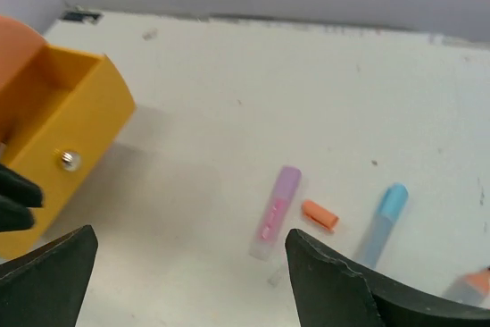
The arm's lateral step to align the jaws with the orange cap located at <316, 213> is 12.9 centimeters to the right.
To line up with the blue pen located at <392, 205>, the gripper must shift right.
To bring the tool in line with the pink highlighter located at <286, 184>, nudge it right.
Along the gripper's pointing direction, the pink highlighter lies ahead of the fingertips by 19.4 centimeters.
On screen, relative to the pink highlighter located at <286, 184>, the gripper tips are lower.
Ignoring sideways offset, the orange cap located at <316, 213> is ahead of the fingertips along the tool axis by 15.0 centimeters.
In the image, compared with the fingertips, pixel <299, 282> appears lower.
